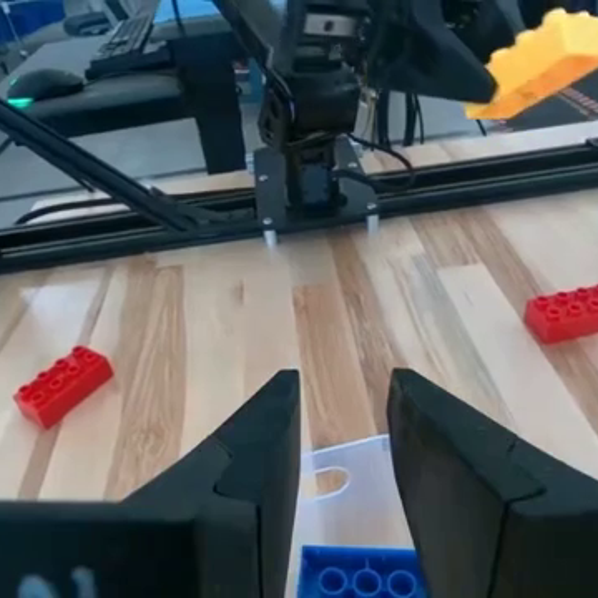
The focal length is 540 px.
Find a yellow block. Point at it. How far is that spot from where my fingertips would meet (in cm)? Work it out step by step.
Where the fingertips would meet: pixel (347, 392), depth ≈ 10.9 cm
Yellow block: pixel (555, 55), depth ≈ 23.4 cm
Forward = object depth - fingertip depth = 23.4 - 10.9 = 12.5 cm
Right of the fingertips ≈ 10.4 cm
Down from the fingertips ≈ -12.6 cm
Distance = √(forward² + right² + down²) = √(12.5² + 10.4² + (-12.6)²) = 20.6 cm
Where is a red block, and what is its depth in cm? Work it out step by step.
Position in the image: (45, 399)
Opposite edges: (26, 414), (104, 356)
Span in pixels = √((104 - 26)² + (414 - 356)²) = 97 px
Real span ≈ 6.7 cm
Distance from the camera = focal length · real span / span in pixels = 540 · 6.7 / 97 = 37.3 cm
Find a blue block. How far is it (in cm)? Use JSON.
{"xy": [344, 572], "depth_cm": 25.1}
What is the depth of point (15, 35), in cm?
490.9
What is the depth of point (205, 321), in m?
0.462
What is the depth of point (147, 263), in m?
0.549
